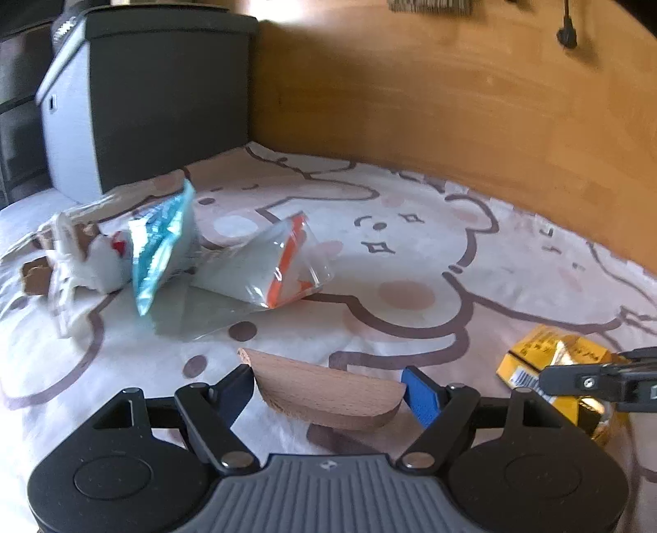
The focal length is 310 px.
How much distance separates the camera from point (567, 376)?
130 mm

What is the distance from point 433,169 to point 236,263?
0.40 m

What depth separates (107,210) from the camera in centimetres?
36.3

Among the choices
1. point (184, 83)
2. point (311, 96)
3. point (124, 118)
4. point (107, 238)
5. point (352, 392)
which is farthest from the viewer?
point (311, 96)

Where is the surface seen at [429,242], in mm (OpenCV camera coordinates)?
(111, -62, 320)

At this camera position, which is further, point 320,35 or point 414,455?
point 320,35

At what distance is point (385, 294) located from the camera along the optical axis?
0.24 metres

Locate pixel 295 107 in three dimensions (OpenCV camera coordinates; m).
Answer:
(-0.065, -0.378, 0.515)

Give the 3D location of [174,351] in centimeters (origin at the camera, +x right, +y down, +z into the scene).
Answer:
(-10.1, 3.4, 18.2)

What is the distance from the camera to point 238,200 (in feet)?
1.30

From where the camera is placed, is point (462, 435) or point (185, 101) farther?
point (185, 101)

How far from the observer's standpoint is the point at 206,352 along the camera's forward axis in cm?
18.4

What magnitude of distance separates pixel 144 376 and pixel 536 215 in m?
0.53

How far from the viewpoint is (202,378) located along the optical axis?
0.17m

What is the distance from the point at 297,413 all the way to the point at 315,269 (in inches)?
4.56

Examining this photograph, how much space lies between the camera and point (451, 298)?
0.24 meters

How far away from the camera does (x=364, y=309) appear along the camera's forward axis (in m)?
0.23

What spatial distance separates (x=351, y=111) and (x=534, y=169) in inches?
12.79

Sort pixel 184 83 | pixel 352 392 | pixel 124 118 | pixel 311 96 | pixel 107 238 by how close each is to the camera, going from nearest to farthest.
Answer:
1. pixel 352 392
2. pixel 107 238
3. pixel 124 118
4. pixel 184 83
5. pixel 311 96

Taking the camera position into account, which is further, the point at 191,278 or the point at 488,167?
the point at 488,167

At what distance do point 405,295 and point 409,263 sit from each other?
2.05 inches

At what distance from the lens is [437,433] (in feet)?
0.23

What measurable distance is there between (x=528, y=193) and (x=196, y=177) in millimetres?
560
